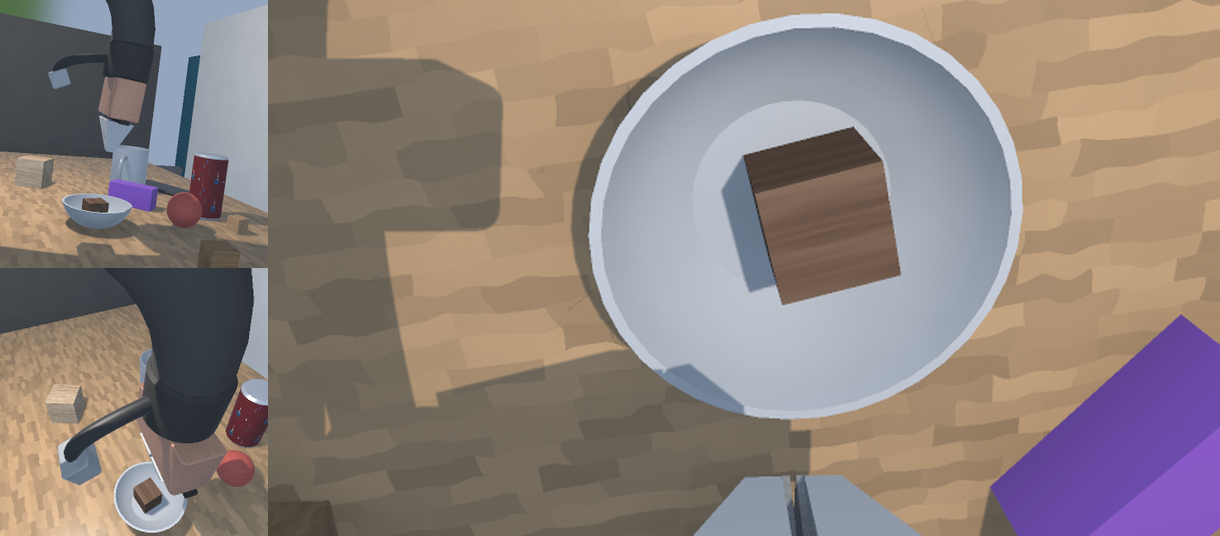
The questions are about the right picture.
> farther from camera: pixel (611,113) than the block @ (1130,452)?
nope
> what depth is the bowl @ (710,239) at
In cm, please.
22.2
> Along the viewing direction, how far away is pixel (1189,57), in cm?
21.5
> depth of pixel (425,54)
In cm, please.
19.6
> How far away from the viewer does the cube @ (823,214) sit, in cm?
18.6
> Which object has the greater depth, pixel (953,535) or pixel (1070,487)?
pixel (953,535)
